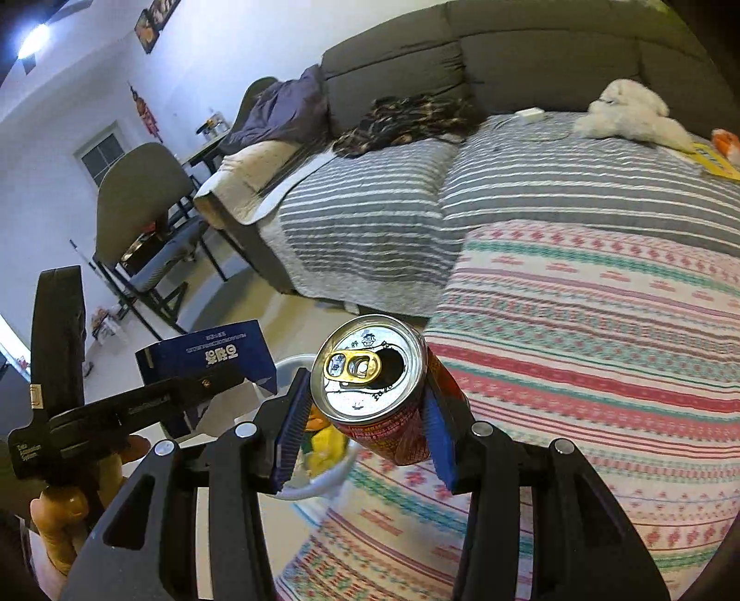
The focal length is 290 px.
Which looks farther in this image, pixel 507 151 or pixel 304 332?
pixel 304 332

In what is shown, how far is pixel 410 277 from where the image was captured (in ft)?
1.889

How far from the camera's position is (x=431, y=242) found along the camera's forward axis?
1.550ft

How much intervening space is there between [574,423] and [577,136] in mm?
541

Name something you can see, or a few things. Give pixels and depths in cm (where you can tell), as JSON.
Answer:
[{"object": "grey sofa", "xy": [509, 46]}, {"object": "red drink can", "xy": [375, 393], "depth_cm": 10.1}, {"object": "white plush toy", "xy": [634, 111]}, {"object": "blue carton", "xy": [208, 356], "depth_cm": 18.2}]

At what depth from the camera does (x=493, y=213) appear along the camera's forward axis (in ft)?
1.238

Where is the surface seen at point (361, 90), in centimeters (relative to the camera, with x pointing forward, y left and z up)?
(77.8, 0.8, 74.2)

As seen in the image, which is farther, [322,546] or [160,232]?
[160,232]

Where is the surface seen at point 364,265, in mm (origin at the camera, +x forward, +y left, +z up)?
(617, -1, 89)

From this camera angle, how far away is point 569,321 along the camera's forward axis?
0.762ft

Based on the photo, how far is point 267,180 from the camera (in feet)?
2.604

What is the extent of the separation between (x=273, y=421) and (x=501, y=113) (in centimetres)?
88.5

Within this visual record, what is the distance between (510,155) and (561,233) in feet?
0.642

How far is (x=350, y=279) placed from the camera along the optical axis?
28.07 inches

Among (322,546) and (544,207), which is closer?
(322,546)

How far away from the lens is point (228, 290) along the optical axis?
4.502ft

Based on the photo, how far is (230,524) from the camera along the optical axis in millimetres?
42

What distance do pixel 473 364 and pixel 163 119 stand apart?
10.021ft
